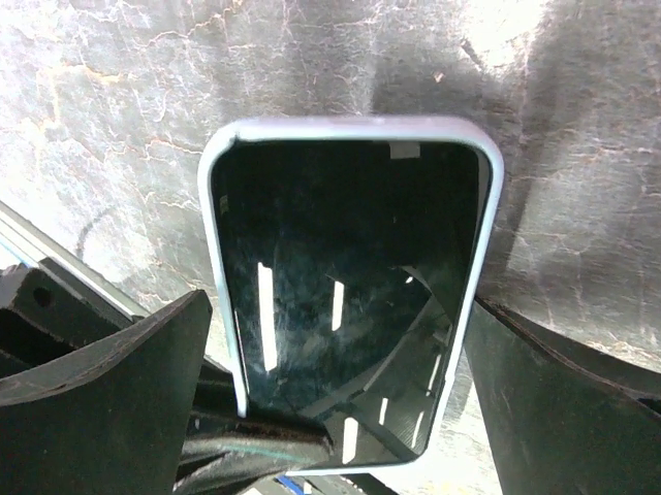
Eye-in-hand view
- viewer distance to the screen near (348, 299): 12.9 cm
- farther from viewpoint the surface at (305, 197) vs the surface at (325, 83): the surface at (325, 83)
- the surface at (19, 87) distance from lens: 29.8 cm
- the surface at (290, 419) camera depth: 16.2 cm
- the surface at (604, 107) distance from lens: 10.1 cm
